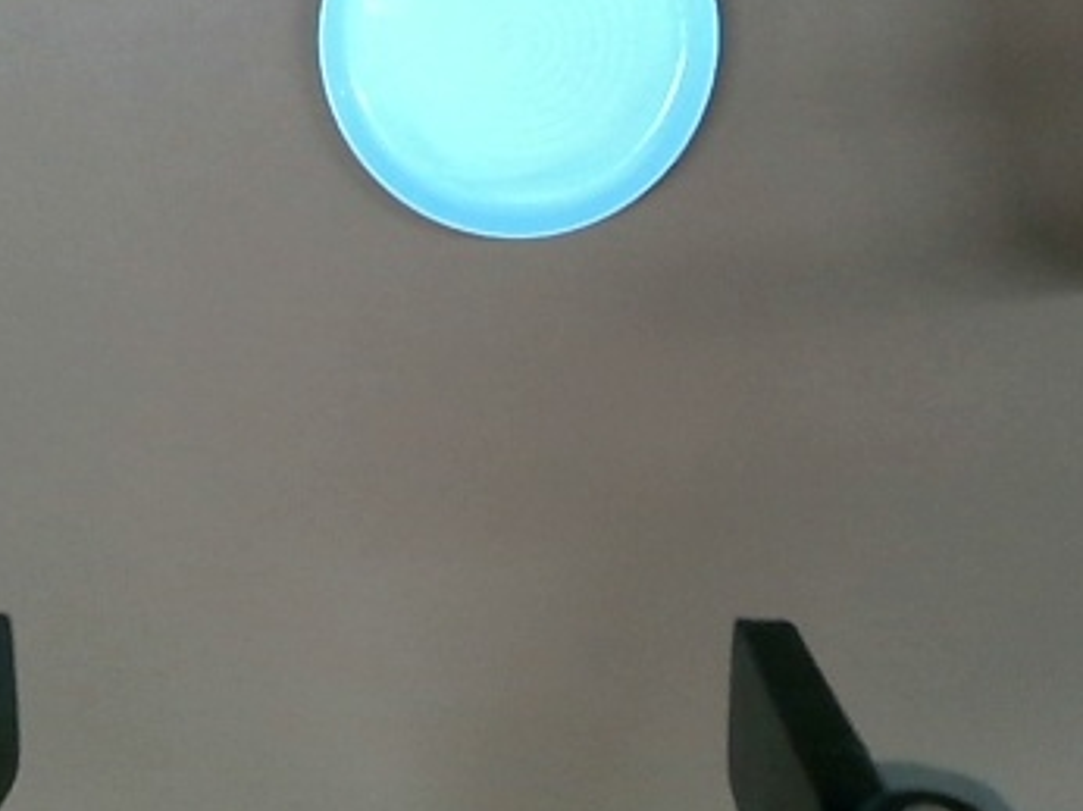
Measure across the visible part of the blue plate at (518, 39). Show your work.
True size ≈ 18.6 cm
Opposite edges: (320, 37), (718, 37)
Apparent size = 718 - 320 = 398 px
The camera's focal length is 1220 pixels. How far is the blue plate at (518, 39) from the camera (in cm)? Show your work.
Depth = focal length · true size / apparent size = 1220 · 18.6 / 398 = 57.0 cm
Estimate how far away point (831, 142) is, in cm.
58.3
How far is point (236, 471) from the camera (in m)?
0.635
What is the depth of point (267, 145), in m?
0.601
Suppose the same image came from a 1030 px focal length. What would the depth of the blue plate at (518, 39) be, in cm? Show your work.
Depth = focal length · true size / apparent size = 1030 · 18.6 / 398 = 48.1 cm
